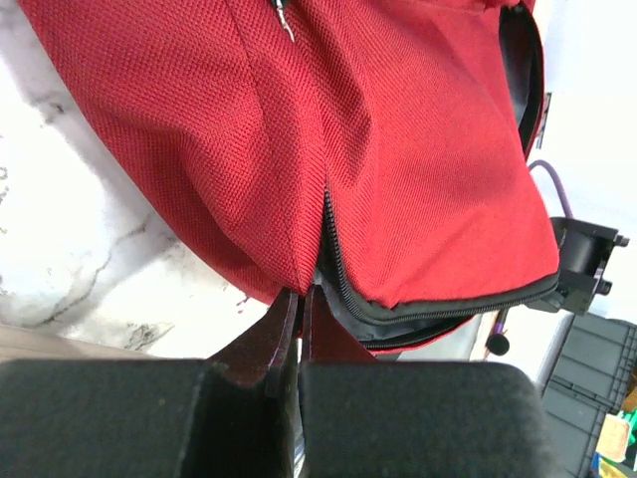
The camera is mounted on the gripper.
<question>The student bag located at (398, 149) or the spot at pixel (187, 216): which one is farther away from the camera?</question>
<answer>student bag located at (398, 149)</answer>
